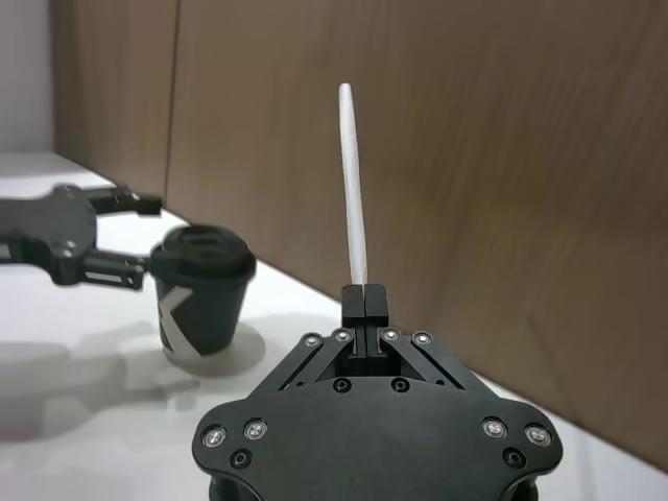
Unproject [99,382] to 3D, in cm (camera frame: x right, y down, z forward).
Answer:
(-19.8, 11.1, 34.0)

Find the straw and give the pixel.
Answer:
[354,188]

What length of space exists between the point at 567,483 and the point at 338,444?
0.35m

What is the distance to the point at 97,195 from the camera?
1.094 ft

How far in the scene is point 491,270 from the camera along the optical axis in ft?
1.35

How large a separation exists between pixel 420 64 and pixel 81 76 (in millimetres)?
642

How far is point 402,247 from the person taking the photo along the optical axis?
46.0 centimetres

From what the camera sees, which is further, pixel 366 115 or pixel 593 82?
pixel 366 115

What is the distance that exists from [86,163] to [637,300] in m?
0.89

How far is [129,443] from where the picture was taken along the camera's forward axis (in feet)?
0.97

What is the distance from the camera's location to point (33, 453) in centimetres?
27.5

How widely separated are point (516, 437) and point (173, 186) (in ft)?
2.16

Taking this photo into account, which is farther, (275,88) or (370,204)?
(275,88)

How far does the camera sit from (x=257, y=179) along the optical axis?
0.56m

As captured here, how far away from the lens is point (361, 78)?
1.481ft

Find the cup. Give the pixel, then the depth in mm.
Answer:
(199, 297), 338 mm

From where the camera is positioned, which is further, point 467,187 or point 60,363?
point 467,187

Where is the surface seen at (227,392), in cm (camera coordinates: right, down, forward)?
(-9.6, 12.6, 36.1)

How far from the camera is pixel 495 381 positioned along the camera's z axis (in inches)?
16.81
